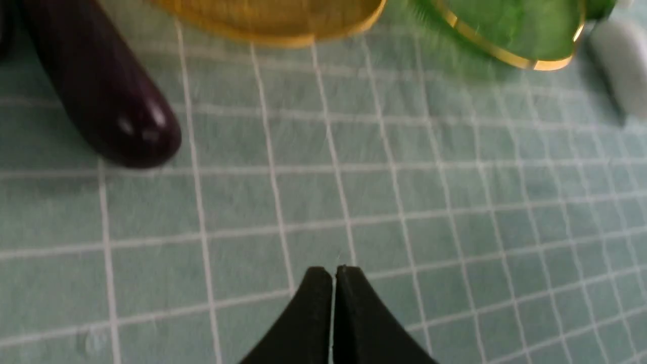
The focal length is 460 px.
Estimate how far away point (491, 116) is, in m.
0.402
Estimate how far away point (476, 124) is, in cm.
39.0
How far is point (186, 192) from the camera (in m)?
0.251
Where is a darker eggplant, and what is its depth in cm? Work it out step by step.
Position in the image: (118, 109)
Endpoints: (62, 101), (132, 53)
Apparent span = sqrt((132 - 62)^2 + (101 - 53)^2) = 85 px
Real span: about 3.9 cm
Distance from the camera = focal length * real span / apparent span = 460 * 3.9 / 85 = 21.1 cm
